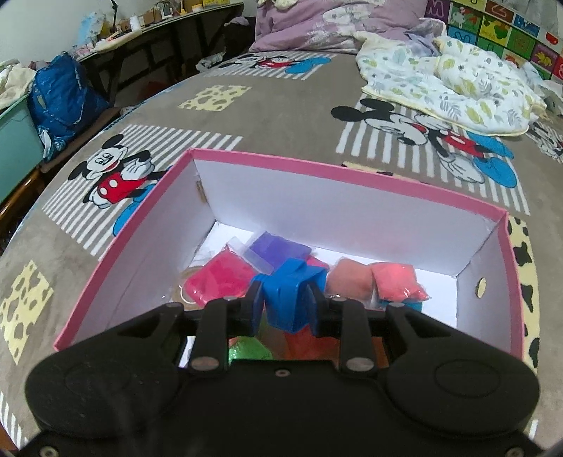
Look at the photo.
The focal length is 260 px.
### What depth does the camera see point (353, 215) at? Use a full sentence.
Relative to the camera, point (353, 215) sits at a depth of 21.3 centimetres.

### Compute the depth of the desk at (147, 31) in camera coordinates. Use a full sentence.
In camera coordinates, the desk at (147, 31) has a depth of 79.1 centimetres.

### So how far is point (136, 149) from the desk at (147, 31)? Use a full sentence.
Measured in 3D, the distance from point (136, 149) to the desk at (147, 31) is 84.7 centimetres.

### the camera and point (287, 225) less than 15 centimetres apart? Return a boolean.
false

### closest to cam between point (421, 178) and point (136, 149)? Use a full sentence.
Looking at point (421, 178) and point (136, 149), the camera sits closer to point (421, 178).

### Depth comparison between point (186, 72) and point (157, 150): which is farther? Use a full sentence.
As for point (186, 72) and point (157, 150), the farther away is point (186, 72).

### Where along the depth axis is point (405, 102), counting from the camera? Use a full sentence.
From the lens, point (405, 102) is about 47.5 centimetres away.

